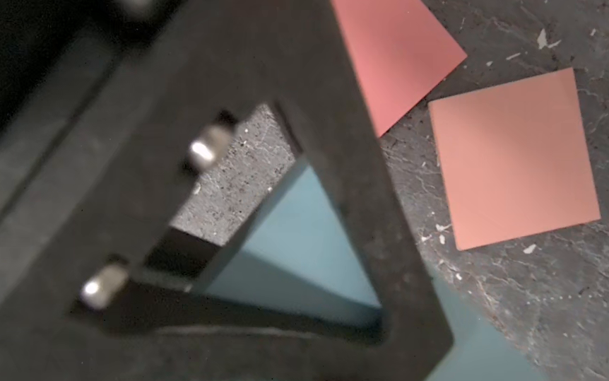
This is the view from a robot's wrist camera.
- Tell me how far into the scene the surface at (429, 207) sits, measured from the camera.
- 259mm
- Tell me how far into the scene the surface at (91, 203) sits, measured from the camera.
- 54mm
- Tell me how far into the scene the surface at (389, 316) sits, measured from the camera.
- 83mm
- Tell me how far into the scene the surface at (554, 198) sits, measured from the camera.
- 249mm
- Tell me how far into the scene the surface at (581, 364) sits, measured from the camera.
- 256mm
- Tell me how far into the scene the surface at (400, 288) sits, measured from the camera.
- 81mm
